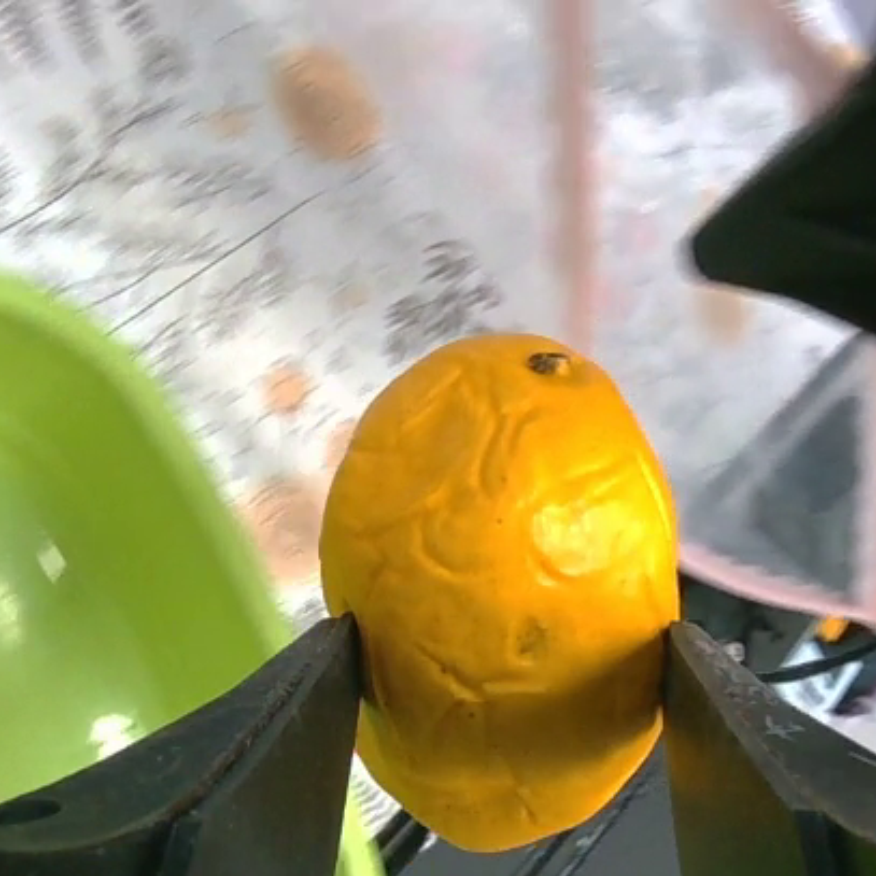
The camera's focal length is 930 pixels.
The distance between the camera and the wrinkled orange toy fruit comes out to 12.7 cm.
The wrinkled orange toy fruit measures 4.8 cm across.
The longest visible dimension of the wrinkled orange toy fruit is 7.8 cm.
